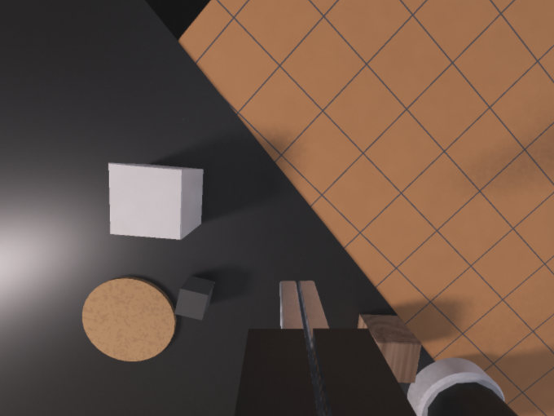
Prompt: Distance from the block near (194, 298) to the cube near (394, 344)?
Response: ~0.176 m.

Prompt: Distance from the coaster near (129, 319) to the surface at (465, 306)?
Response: ~0.338 m.

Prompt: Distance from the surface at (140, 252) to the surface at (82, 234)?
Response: ~0.055 m.

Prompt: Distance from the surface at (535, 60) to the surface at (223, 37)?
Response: ~0.268 m.

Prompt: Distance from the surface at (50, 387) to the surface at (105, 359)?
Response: ~0.068 m.

